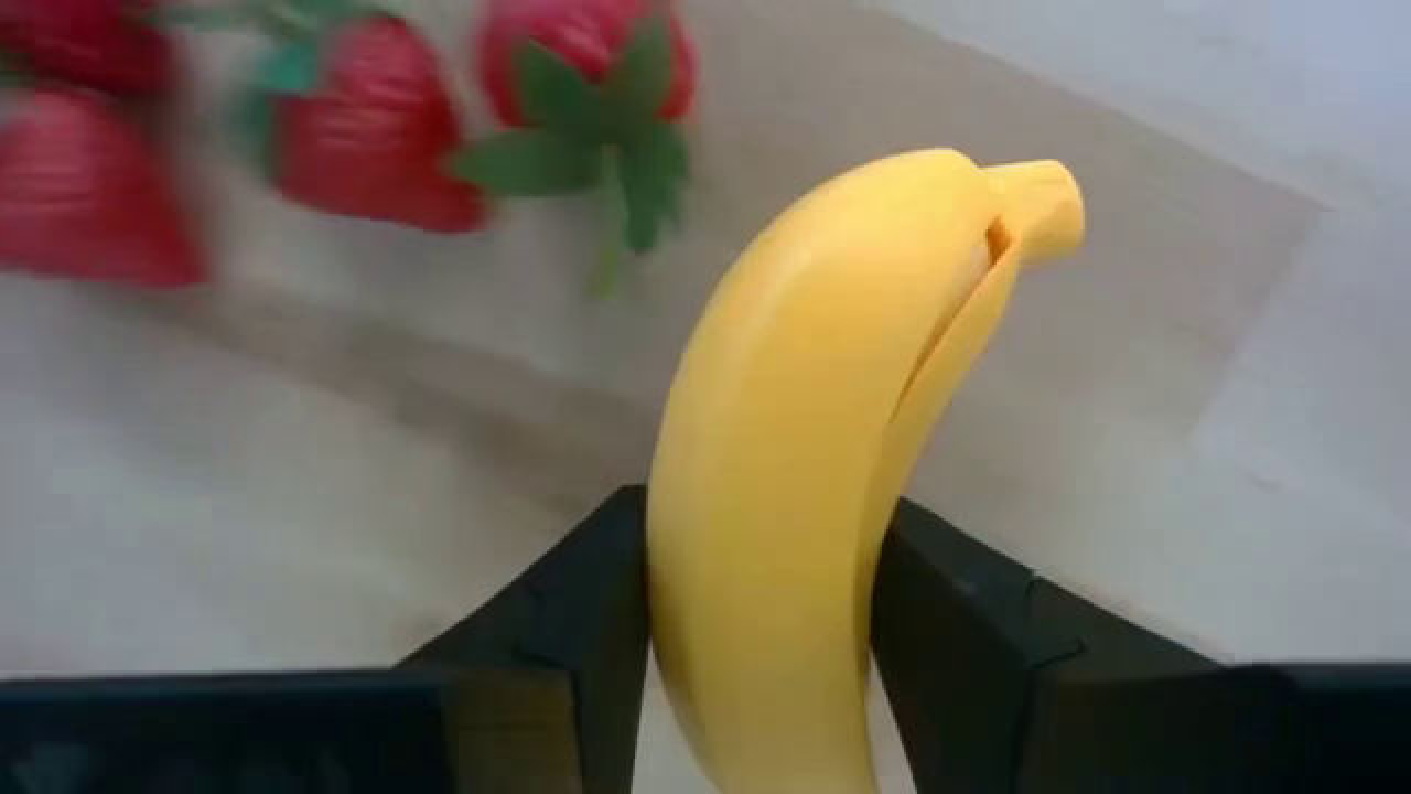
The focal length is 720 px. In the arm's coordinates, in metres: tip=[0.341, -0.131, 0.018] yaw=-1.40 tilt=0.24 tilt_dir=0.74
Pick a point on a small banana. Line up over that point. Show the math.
Small banana: pixel (827, 508)
Spot straight below the gripper: (771, 515)
Error right in the picture ≈ 0.008 m
Error up in the picture ≈ 0.010 m
Picture right, in the arm's axes = (cos(yaw), sin(yaw)) = (cos(-1.40), sin(-1.40)) = (0.170, -0.985)
Picture up, in the arm's axes = (-sin(yaw), cos(yaw)) = (0.985, 0.170)
Move = error right × picture right + error up × picture up = 0.008 × (0.170, -0.985) + 0.010 × (0.985, 0.170) = (0.011, -0.006) m
New position = tip + move = (0.341, -0.131) + (0.011, -0.006) = (0.352, -0.137) m
Length of the move = √(0.011² + (-0.006)²) = 0.013 m
Lined up already (within 0.02 m)? 0.013 < 0.02, so yes
